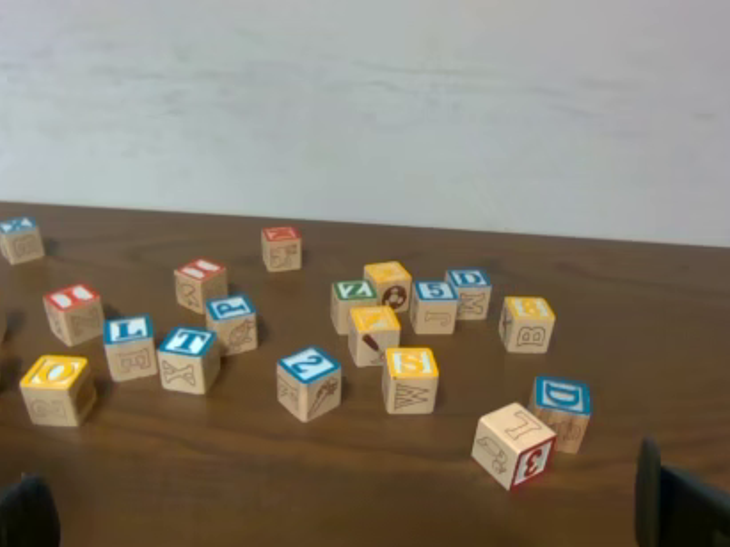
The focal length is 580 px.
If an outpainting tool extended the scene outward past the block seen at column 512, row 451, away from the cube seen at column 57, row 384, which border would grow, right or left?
Right.
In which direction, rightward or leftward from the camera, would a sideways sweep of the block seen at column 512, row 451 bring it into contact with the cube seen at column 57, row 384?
Leftward.
